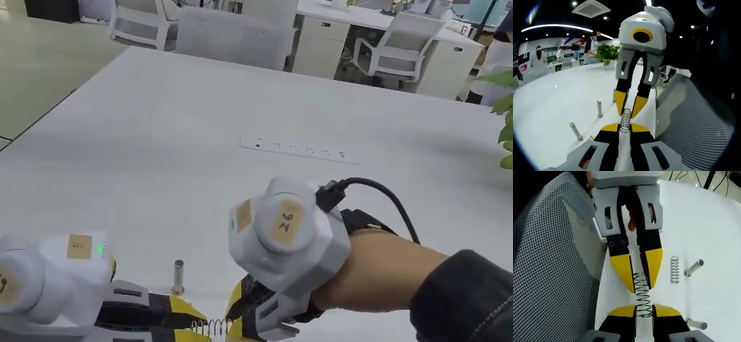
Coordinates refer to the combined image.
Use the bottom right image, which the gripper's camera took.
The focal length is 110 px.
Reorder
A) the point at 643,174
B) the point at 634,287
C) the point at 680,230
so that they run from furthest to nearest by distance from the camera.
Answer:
the point at 680,230 → the point at 634,287 → the point at 643,174

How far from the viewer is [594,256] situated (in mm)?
238

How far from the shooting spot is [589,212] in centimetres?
21.8

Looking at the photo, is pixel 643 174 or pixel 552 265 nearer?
pixel 643 174

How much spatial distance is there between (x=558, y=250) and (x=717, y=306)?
321 mm

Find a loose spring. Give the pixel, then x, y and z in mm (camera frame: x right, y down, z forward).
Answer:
(674, 269), at (91, 26, 202)

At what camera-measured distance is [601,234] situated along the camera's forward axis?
117 millimetres

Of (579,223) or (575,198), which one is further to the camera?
(579,223)

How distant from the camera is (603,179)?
0.091 meters

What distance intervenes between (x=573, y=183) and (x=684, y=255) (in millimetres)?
268

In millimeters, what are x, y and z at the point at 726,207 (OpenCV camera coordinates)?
(392, -201, 282)

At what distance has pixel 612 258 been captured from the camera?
0.399ft

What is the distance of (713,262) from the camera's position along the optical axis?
19.8 cm

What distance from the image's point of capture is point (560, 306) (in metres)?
0.155

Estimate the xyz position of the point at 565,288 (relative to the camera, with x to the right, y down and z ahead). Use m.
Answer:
(-0.111, 0.055, 0.172)

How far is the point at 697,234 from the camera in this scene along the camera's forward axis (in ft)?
0.772

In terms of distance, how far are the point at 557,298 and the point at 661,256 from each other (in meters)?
0.176

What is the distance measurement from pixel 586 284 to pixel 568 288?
0.043m
